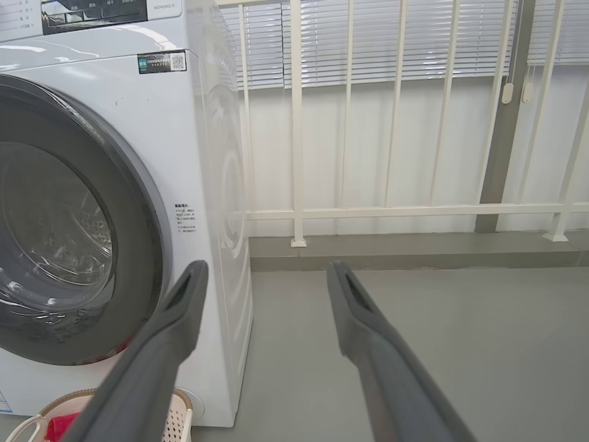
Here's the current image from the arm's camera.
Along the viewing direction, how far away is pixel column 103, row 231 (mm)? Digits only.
446

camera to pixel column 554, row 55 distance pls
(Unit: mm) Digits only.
1127

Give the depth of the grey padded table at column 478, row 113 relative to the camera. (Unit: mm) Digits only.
Grey padded table not found.

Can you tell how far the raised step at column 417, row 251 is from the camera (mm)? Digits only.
1253

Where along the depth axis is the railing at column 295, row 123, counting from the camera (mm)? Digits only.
1071

